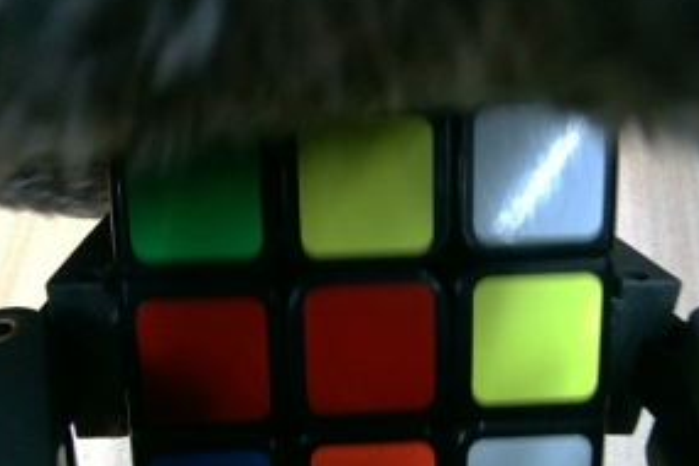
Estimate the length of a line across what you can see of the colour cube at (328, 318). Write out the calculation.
Physical span ≈ 6.2 cm
Opposite edges: (126, 318), (607, 318)
Span in pixels = 607 - 126 = 481 px
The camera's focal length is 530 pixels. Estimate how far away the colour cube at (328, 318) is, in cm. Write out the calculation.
Distance = focal length × physical span / span in pixels = 530 × 6.2 / 481 = 6.8 cm
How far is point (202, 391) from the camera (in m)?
0.07
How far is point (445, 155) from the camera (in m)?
0.07
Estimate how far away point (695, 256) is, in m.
0.16
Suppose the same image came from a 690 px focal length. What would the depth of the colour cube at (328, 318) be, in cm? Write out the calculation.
Distance = focal length × physical span / span in pixels = 690 × 6.2 / 481 = 8.9 cm
